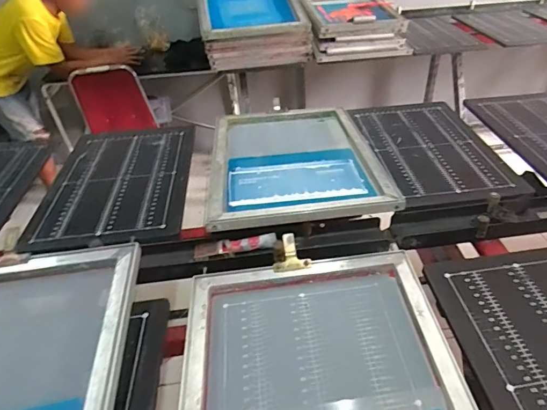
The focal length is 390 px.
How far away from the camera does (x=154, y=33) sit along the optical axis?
249.5cm

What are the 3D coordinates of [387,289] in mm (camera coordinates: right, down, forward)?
(241, 178, 812)

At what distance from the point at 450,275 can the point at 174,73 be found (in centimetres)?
214.6

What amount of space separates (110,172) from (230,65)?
2.946 feet

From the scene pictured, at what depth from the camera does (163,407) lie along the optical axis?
0.701 m

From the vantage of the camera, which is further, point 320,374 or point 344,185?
point 344,185

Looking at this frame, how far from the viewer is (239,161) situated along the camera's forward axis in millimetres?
1232

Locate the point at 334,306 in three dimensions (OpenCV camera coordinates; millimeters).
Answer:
(127, 208, 803)

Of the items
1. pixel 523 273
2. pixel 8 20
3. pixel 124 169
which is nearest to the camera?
pixel 523 273

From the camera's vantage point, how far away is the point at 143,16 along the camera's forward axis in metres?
2.492

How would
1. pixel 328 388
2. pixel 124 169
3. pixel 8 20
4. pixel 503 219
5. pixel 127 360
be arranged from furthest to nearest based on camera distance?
pixel 8 20 > pixel 124 169 > pixel 503 219 > pixel 127 360 > pixel 328 388

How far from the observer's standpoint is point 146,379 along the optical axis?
73.4 centimetres

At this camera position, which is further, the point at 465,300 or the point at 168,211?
the point at 168,211

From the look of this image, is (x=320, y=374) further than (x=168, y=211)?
No

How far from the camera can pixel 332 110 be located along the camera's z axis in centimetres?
148.1

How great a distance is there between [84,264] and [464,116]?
238.9cm

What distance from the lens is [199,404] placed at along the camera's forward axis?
0.659 meters

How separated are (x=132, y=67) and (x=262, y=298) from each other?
1.832 m

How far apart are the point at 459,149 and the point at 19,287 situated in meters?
1.264

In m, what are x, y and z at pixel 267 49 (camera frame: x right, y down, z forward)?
(-0.024, -0.727, 1.854)

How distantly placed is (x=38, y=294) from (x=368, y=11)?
1.961 metres

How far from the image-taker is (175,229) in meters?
1.064

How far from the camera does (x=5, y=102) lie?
2379 millimetres
